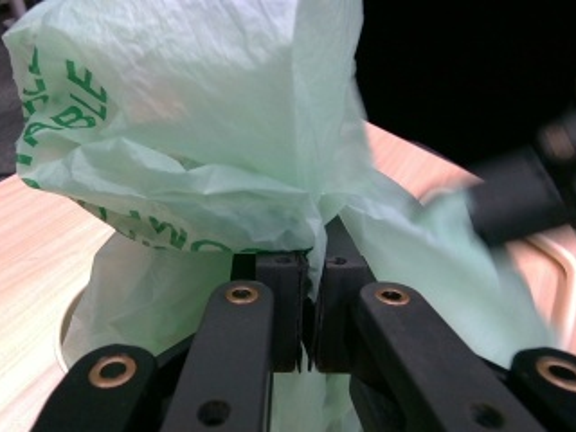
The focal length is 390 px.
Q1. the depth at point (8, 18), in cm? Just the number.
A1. 172.4

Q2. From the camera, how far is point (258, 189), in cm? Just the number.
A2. 8.3

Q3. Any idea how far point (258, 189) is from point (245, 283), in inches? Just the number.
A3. 0.8

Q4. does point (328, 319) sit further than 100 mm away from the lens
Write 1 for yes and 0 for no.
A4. 0

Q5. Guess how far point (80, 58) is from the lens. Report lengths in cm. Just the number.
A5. 7.6

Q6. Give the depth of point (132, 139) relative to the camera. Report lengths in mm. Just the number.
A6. 82

